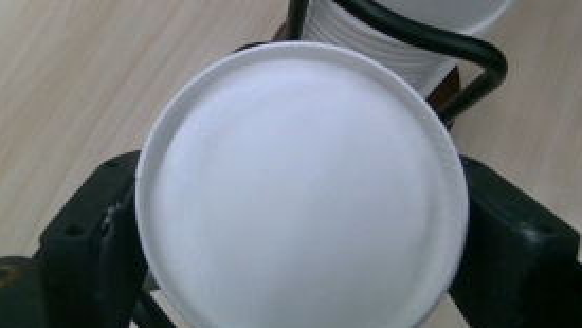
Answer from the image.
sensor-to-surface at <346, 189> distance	8.2 cm.
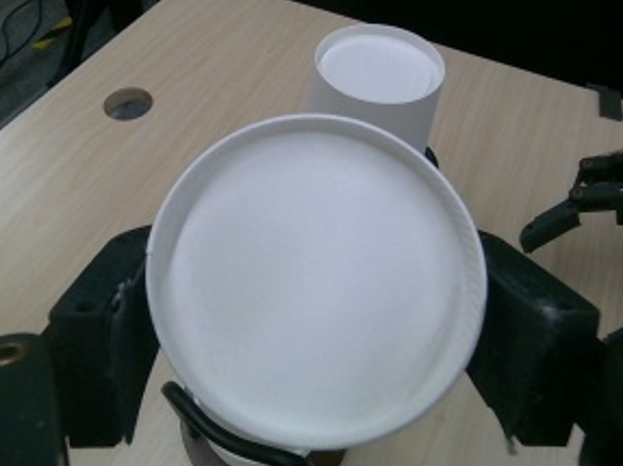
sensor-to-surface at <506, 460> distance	30.6 cm.
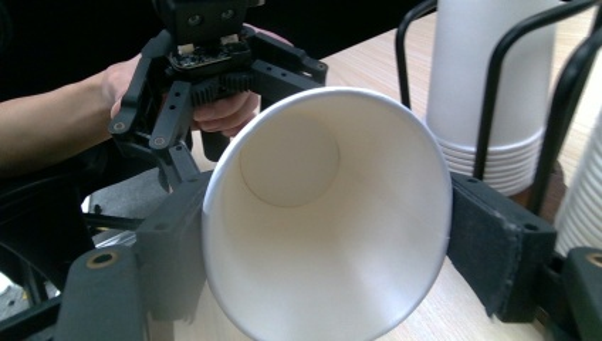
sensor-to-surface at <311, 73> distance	20.6 cm.
